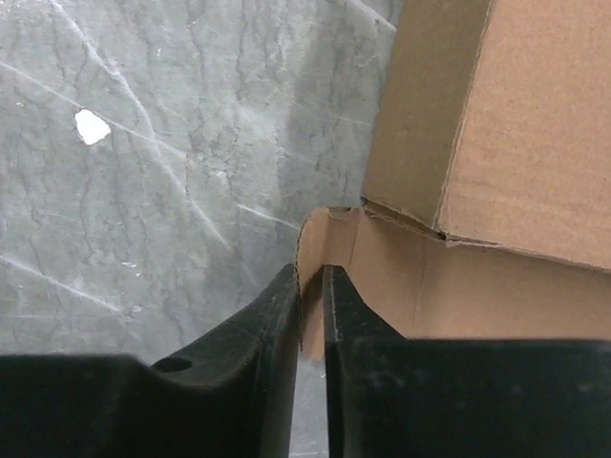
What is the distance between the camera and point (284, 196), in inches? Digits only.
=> 6.5
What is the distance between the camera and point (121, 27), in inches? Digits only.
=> 5.6
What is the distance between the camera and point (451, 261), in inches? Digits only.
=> 6.9
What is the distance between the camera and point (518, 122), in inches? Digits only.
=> 4.3
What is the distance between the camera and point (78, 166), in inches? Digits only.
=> 5.8
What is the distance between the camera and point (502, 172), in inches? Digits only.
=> 4.3
